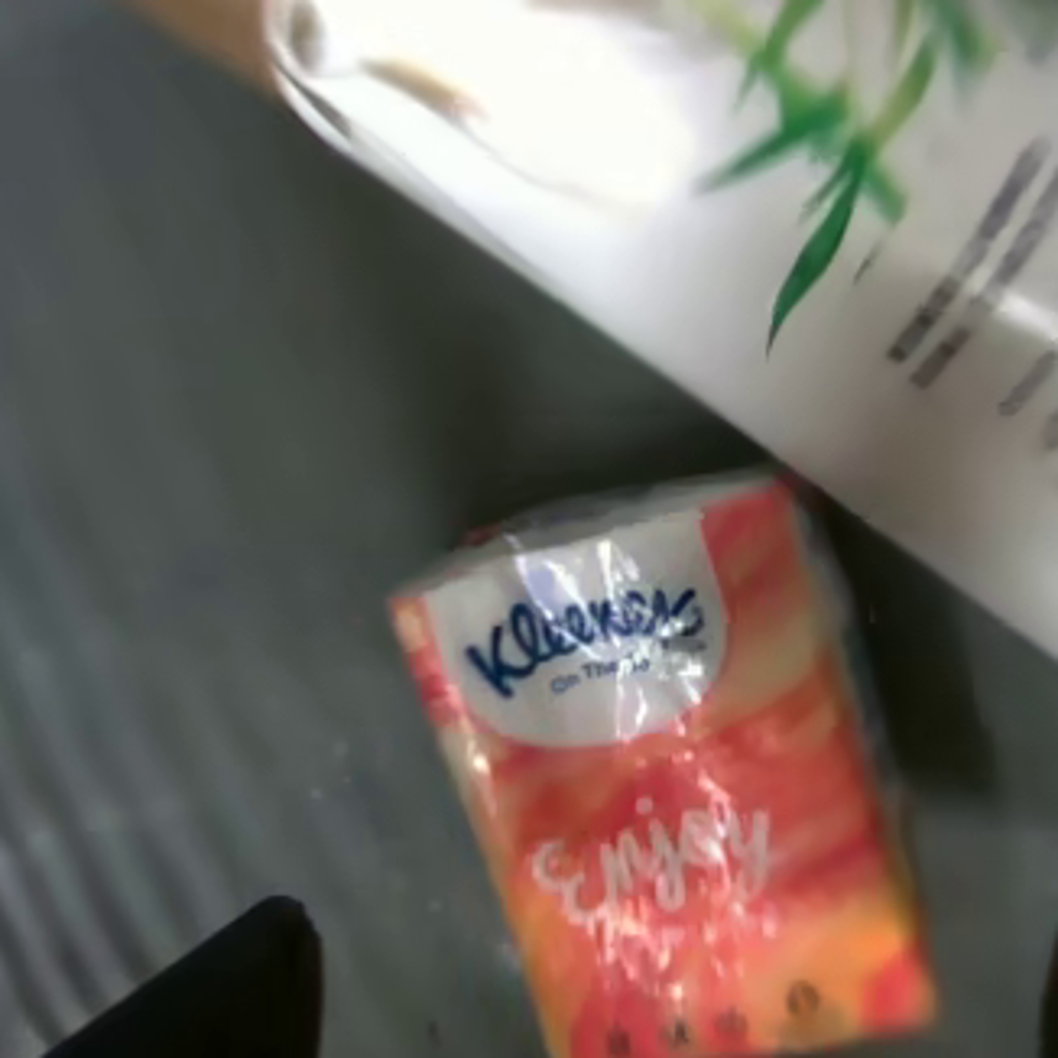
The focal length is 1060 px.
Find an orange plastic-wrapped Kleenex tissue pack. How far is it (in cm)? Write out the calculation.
Location: (670, 780)
Opposite edges: (475, 829), (866, 736)
Size in the image = √((866 − 475)² + (829 − 736)²) = 402 px
Actual size ≈ 5.1 cm
Distance = focal length × actual size ÷ size in the image = 1060 × 5.1 ÷ 402 = 13.4 cm
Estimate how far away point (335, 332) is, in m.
0.153
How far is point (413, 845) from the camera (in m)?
0.172
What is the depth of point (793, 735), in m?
0.126
